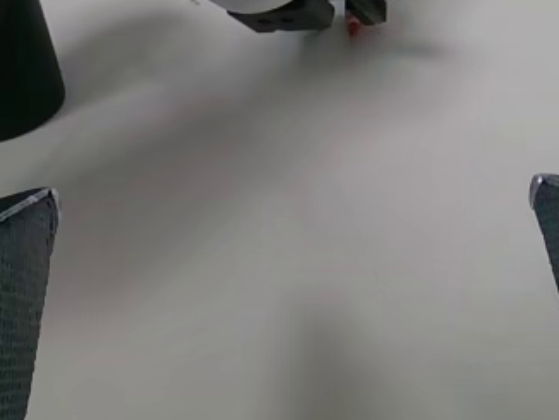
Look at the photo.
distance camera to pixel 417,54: 31.2 cm
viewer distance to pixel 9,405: 7.6 cm
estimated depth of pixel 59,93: 32.0 cm
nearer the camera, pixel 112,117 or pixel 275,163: pixel 275,163
